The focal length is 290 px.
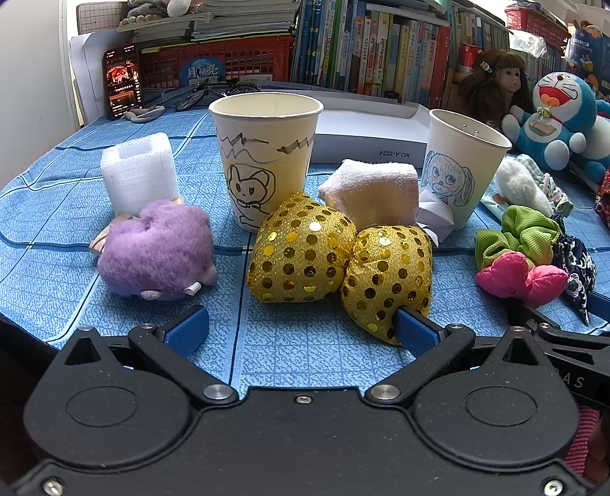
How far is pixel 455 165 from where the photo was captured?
192mm

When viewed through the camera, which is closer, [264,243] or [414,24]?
[264,243]

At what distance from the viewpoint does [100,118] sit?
43.3 cm

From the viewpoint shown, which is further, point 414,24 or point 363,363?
point 414,24

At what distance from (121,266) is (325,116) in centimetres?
38.6

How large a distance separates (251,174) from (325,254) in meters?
0.07

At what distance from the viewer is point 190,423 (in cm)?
4.8

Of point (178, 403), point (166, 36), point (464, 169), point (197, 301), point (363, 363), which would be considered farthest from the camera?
point (166, 36)

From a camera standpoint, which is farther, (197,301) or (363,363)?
(197,301)

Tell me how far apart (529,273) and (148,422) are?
0.21 meters

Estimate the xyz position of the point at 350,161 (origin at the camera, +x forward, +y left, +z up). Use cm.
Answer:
(21.5, -3.7, 6.2)

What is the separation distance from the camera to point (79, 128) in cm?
39.2

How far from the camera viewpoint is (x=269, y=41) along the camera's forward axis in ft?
1.53

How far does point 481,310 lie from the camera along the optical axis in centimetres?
16.4

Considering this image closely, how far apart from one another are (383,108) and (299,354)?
0.47 metres

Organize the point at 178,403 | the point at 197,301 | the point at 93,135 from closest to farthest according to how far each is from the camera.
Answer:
the point at 178,403 < the point at 197,301 < the point at 93,135

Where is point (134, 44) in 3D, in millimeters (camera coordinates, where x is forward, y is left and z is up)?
(412, 357, 412)

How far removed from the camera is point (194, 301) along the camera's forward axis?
0.16 m

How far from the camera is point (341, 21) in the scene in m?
0.48

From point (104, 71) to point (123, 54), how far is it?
2.08 inches

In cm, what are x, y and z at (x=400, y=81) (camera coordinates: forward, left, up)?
(58.2, -23.2, 38.3)

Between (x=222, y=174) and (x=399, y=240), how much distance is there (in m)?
0.18

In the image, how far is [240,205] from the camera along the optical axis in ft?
0.65
